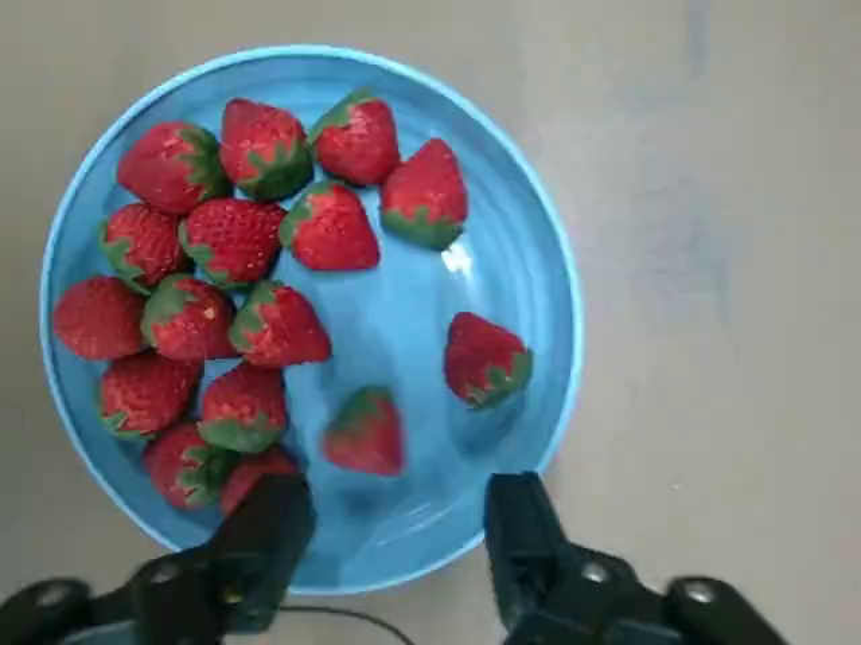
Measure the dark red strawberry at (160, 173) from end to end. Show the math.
Physical span ≈ 3.5 cm
Edge pixels: (126, 188), (218, 149)
Apparent span = √((218 - 126)² + (188 - 149)²) = 100 px
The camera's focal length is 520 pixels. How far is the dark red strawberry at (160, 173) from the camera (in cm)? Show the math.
Depth = focal length · physical span / apparent span = 520 · 3.5 / 100 = 18.2 cm
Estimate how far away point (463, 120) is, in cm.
17.5
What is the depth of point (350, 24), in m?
0.195
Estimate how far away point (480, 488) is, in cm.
20.0
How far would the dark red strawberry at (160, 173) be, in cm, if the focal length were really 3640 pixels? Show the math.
Depth = focal length · physical span / apparent span = 3640 · 3.5 / 100 = 127.4 cm
